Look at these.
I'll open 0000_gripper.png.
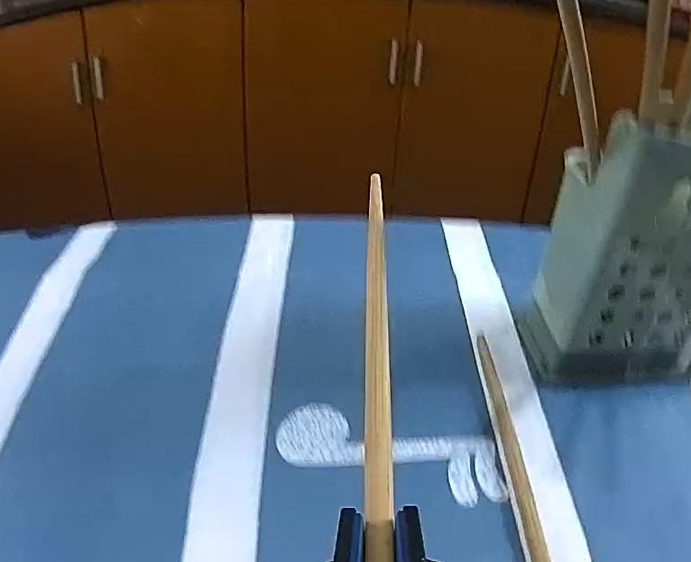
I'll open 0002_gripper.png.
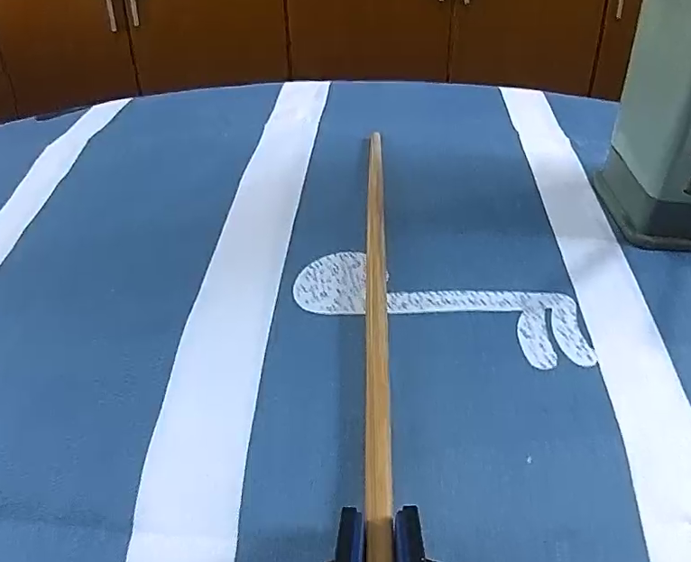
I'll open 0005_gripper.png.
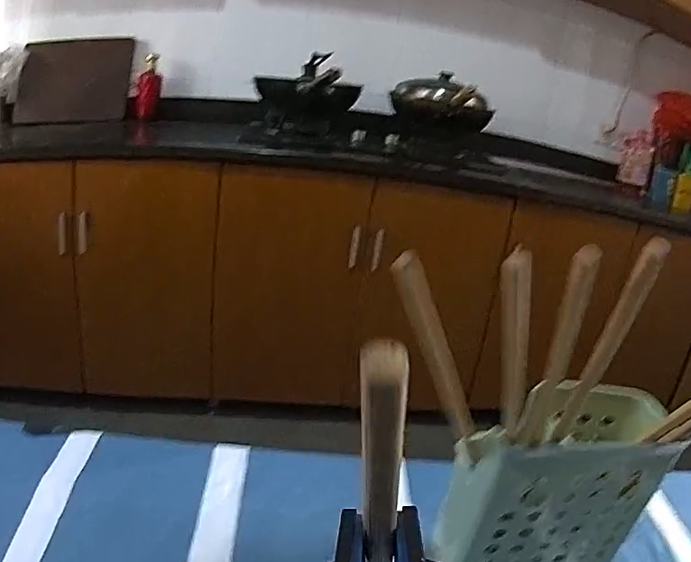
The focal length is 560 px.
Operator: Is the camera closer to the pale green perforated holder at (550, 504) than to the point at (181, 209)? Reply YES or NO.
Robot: YES
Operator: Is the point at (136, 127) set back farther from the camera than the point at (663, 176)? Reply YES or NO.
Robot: NO
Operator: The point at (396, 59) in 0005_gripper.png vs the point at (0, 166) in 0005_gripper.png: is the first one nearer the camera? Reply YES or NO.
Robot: NO
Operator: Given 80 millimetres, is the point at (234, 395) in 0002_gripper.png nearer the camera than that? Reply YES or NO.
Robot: NO
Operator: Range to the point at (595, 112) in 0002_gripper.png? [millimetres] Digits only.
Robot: 310
